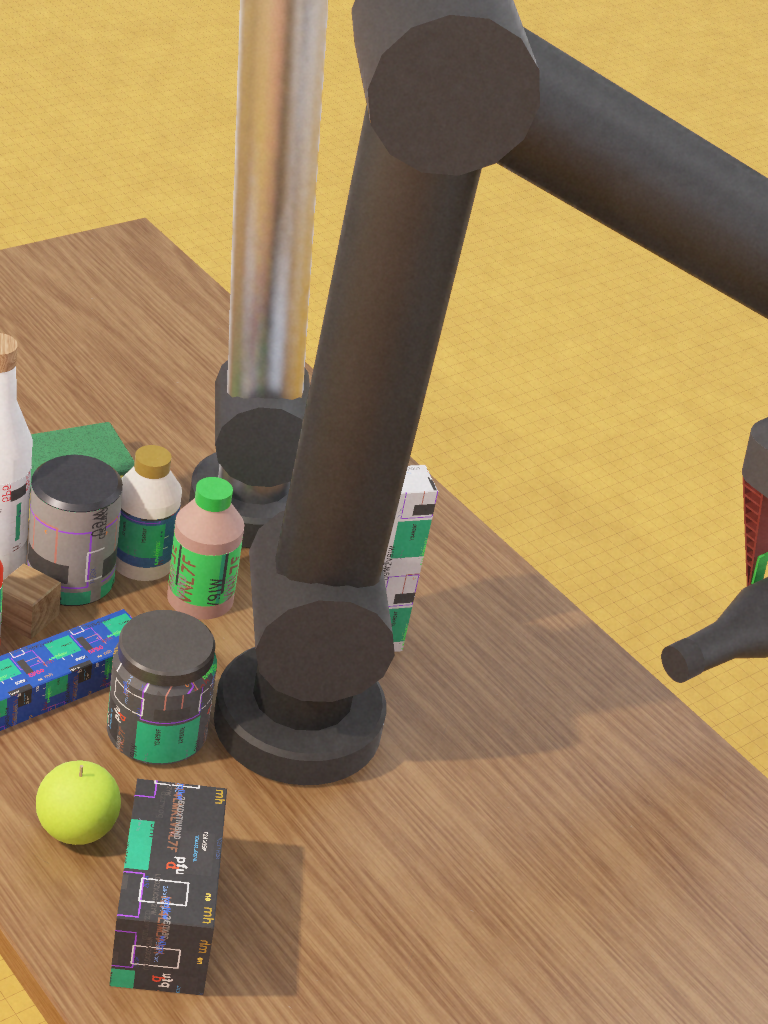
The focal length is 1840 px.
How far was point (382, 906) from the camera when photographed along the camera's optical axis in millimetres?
1345

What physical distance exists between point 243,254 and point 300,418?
15.5 centimetres

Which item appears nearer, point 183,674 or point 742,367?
point 183,674

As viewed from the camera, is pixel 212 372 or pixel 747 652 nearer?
pixel 747 652

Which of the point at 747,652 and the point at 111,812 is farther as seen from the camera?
the point at 747,652

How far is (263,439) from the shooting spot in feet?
5.156

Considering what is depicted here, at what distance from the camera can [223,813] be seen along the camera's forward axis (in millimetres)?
1292

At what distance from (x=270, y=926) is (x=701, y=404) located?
84.88 inches

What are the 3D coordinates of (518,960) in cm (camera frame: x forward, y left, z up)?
(132.6, -9.7, -32.4)

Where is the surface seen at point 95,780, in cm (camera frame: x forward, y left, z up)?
(132.2, 20.8, -19.3)

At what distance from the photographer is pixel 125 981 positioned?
1249mm

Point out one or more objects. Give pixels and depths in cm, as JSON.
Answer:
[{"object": "can", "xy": [75, 526], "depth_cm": 148.4}, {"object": "bottle", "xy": [148, 516], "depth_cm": 153.8}]

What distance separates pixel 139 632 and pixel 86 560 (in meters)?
0.148

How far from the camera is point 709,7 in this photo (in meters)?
4.810

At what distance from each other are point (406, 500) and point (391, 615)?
0.124m

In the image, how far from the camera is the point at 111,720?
141.1 cm

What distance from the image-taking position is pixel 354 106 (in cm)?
402.6

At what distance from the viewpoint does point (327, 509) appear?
1.291m
